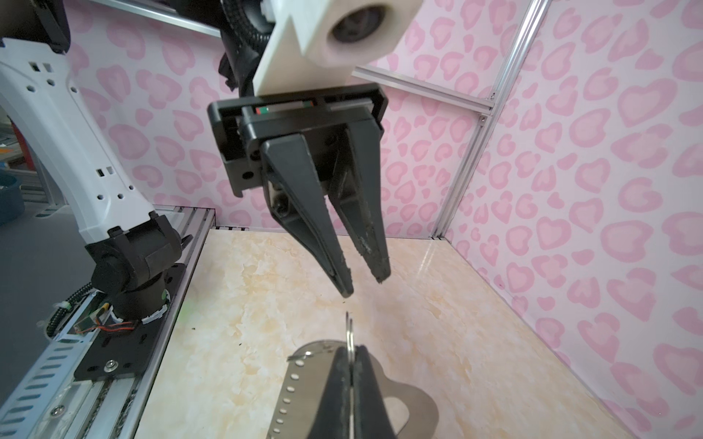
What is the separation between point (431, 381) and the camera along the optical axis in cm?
40.0

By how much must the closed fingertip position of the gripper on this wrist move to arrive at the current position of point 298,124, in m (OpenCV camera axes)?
(-0.025, -0.097, 0.032)

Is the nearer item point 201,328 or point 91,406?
point 91,406

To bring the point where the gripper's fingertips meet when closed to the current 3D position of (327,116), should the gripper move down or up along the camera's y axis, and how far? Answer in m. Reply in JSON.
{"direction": "up", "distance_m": 0.104}

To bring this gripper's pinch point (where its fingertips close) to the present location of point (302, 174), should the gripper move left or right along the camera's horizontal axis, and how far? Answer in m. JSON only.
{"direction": "left", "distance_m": 0.022}

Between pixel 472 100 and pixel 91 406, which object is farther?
pixel 472 100

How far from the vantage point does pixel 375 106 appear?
0.157 m

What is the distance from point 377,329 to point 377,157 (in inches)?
15.49

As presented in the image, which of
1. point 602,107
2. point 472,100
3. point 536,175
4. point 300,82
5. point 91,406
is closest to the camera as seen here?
point 300,82

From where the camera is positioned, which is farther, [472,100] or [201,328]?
[472,100]

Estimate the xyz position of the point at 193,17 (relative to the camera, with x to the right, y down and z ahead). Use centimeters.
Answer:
(-10.4, -12.8, 16.5)

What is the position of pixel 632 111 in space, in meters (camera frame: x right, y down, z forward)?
(0.523, -0.189, 0.454)

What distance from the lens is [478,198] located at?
0.761 m

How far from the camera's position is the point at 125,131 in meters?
0.542

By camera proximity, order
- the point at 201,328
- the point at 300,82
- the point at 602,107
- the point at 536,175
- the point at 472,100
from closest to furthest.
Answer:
the point at 300,82 < the point at 201,328 < the point at 602,107 < the point at 536,175 < the point at 472,100

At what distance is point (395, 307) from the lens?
0.519m

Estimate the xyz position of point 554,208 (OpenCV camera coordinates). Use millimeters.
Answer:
(469, -26, 563)

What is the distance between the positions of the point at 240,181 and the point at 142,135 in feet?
1.911

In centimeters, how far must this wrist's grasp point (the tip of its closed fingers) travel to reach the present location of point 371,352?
36.2

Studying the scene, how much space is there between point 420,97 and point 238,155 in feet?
2.118

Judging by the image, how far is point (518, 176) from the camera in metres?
0.649

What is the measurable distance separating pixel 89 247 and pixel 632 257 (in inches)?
32.61

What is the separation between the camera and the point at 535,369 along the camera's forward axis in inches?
18.47

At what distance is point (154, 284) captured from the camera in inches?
13.94

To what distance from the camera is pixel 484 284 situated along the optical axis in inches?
26.34

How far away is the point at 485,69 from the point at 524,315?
0.609 metres

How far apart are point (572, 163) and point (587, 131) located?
0.204 ft
